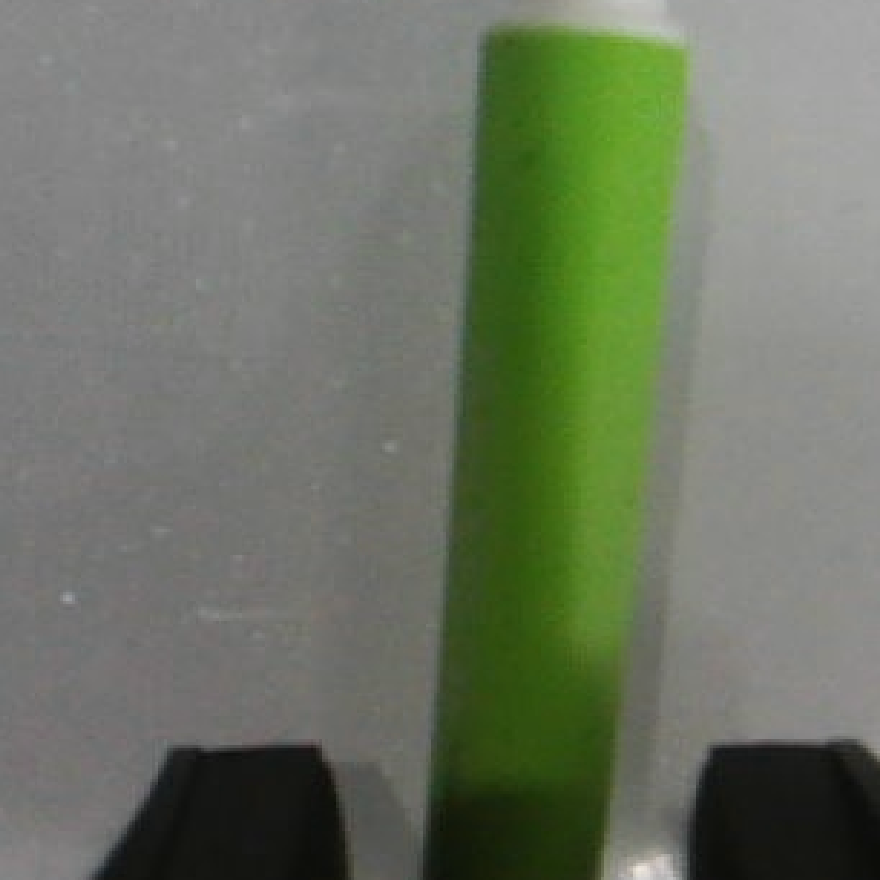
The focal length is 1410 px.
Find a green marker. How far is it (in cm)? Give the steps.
Position in the image: (582, 113)
Endpoints: (450, 559), (634, 572)
Apparent size = sqrt((634 - 450)**2 + (572 - 559)**2) = 184 px
True size ~ 1.4 cm
Distance from the camera = focal length * true size / apparent size = 1410 * 1.4 / 184 = 10.7 cm
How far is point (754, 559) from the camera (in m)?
0.12
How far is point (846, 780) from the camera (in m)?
0.10
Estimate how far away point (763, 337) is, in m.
0.12
